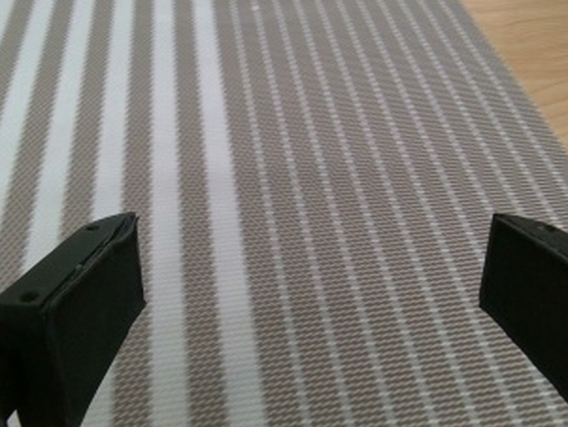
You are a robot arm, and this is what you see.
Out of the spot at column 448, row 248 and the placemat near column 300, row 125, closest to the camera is the spot at column 448, row 248.
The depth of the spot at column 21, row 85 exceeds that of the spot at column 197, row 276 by 1.9 inches.
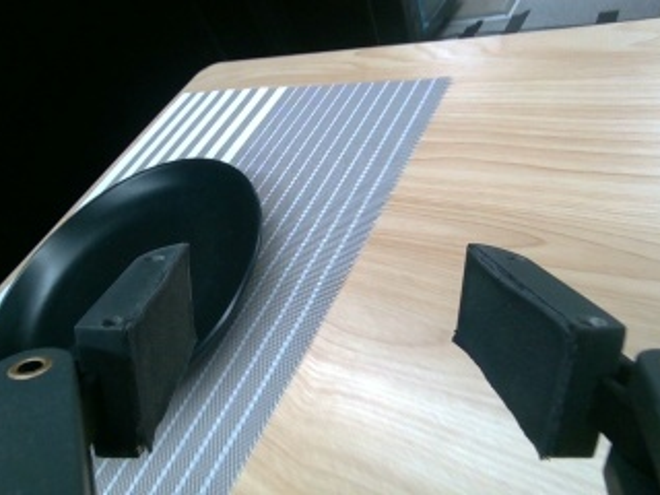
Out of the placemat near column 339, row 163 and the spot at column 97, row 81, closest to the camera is the placemat near column 339, row 163.
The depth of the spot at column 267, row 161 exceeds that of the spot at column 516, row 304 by 10.3 inches.
